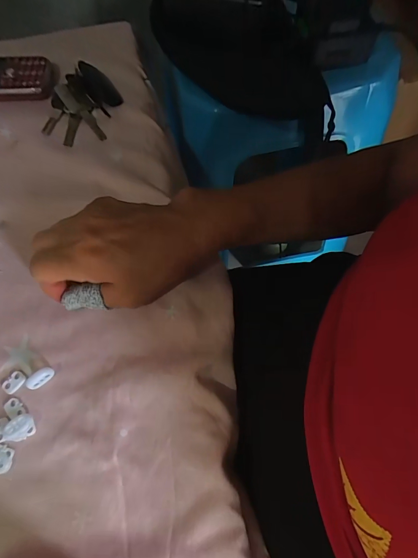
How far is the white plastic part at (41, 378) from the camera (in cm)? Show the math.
Opposite edges: (26, 388), (53, 368)
True size ~ 2.7 cm
Size in pixels = sqrt((53 - 26)**2 + (388 - 368)**2) = 34 px
Focal length ~ 330 px
Depth = focal length * true size / size in pixels = 330 * 2.7 / 34 = 26.2 cm
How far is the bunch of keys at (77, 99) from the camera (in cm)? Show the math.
Opposite edges: (99, 70), (64, 146)
True size ~ 8.9 cm
Size in pixels = sqrt((99 - 64)**2 + (146 - 70)**2) = 84 px
Depth = focal length * true size / size in pixels = 330 * 8.9 / 84 = 35.0 cm
